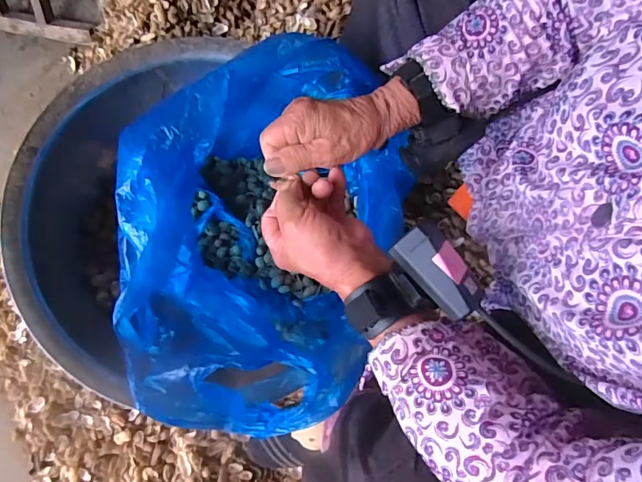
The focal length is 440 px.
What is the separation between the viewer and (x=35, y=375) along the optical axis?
652 mm

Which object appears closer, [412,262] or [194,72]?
[412,262]

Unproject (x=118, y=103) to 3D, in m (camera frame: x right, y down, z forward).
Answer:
(-0.274, -0.186, 0.575)

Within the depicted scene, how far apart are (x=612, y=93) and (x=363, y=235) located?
0.180m

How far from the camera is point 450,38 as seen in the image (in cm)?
37.7

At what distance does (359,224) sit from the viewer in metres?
0.365

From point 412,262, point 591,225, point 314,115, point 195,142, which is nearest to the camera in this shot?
point 591,225

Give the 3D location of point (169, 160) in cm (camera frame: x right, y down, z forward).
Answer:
(-14.8, -7.8, 41.9)

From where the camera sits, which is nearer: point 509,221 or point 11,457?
point 509,221

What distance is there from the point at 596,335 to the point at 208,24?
2.555 ft

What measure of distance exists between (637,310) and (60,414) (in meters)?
0.750

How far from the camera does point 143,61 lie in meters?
0.549

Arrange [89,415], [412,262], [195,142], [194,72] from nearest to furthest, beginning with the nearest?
[412,262] < [195,142] < [194,72] < [89,415]

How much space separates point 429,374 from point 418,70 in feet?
0.808

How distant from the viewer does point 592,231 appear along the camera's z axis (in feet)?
0.908

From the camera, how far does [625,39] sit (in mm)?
286

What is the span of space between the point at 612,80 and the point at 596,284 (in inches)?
4.81

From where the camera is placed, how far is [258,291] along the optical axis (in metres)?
0.543

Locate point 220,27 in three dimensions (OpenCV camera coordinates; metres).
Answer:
(-0.186, -0.394, 0.801)

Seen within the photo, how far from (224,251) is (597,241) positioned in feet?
1.373

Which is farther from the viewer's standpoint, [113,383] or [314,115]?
[113,383]

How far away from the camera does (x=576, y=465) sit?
24.3 cm

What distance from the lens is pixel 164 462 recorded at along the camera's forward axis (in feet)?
2.209
